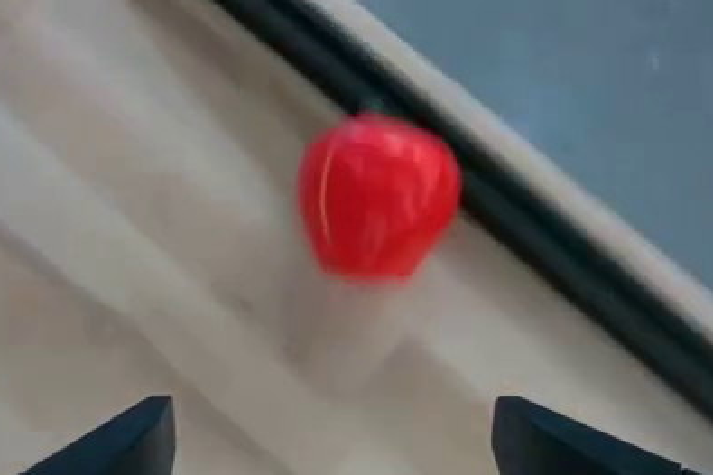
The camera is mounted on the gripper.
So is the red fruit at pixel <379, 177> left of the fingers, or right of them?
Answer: right
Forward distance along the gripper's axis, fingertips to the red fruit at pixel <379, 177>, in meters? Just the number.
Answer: 0.108
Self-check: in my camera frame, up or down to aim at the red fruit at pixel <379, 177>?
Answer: up
